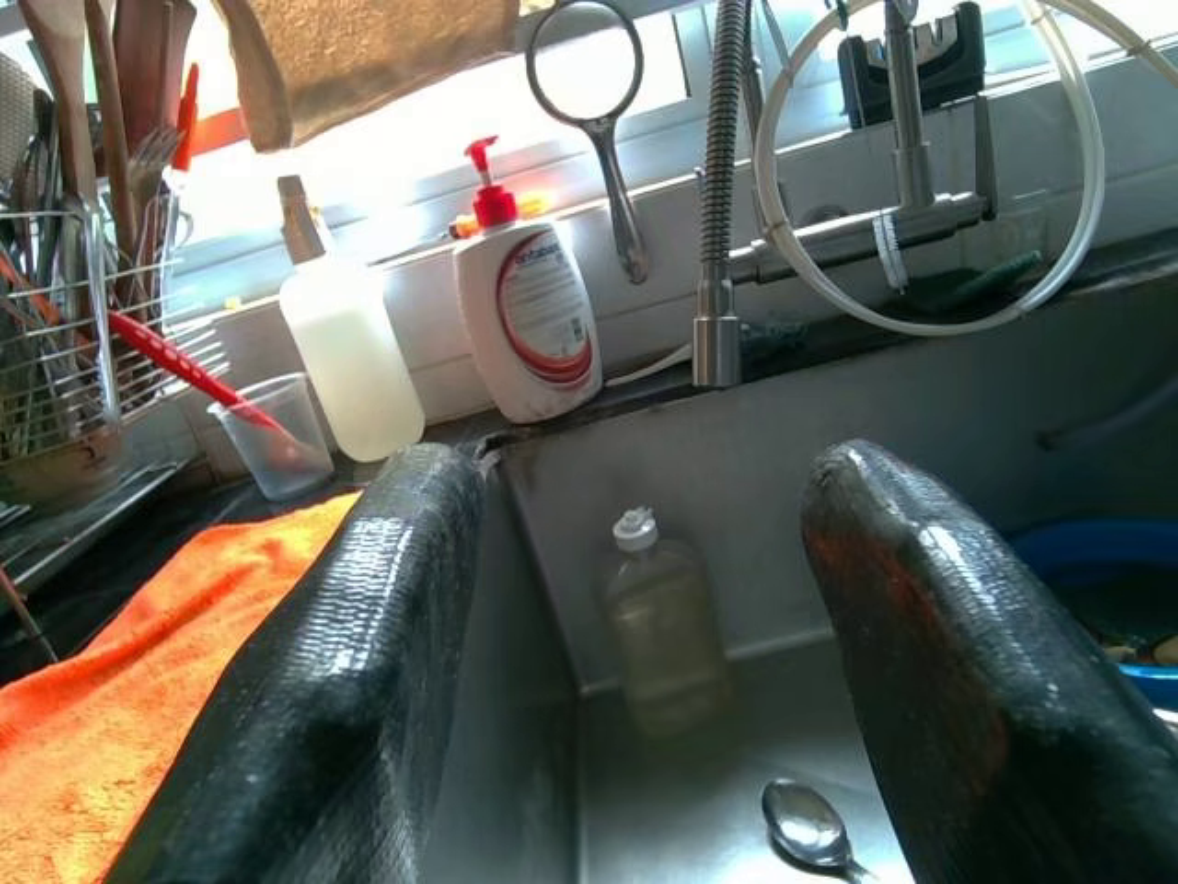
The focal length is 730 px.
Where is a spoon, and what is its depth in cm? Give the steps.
Pixel: (808, 824)
Edge pixels: (777, 854), (842, 820)
Size in the image = √((842 − 777)² + (854 − 820)²) = 73 px
Real size ≈ 4.3 cm
Depth = focal length × real size ÷ size in the image = 730 × 4.3 ÷ 73 = 43.0 cm
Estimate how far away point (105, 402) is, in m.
0.423
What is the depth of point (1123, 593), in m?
0.489
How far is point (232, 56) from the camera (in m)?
0.487
